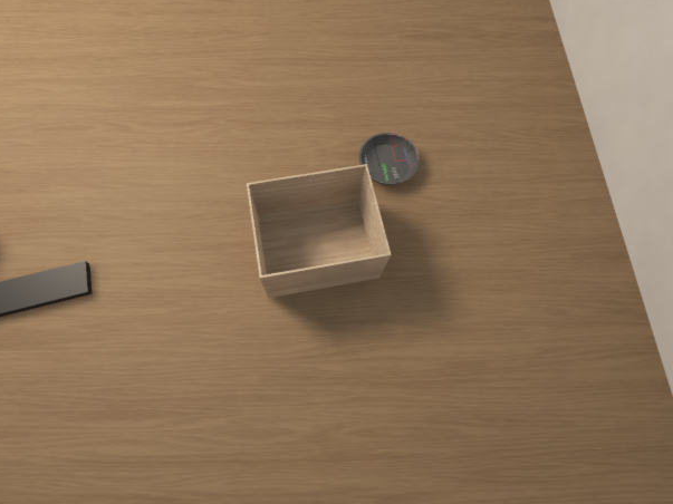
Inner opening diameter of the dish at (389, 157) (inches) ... 2.1
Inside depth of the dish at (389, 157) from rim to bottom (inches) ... 0.4
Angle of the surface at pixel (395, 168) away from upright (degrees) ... 90
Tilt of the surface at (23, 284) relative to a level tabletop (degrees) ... 0
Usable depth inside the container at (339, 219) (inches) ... 2.4
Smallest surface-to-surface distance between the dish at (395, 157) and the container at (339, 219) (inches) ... 0.7
